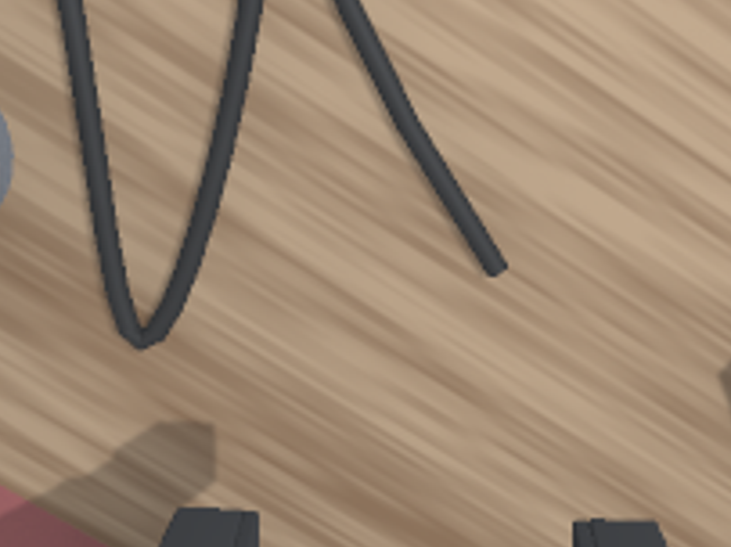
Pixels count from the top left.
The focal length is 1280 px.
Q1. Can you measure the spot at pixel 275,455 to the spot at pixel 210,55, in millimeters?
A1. 112 mm

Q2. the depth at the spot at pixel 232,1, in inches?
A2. 12.3 in

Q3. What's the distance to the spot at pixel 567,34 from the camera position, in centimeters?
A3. 31.4 cm

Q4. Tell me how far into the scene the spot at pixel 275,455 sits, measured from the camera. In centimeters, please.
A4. 35.6 cm

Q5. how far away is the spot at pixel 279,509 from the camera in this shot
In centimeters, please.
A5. 36.1 cm

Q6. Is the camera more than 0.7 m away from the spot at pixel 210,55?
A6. no

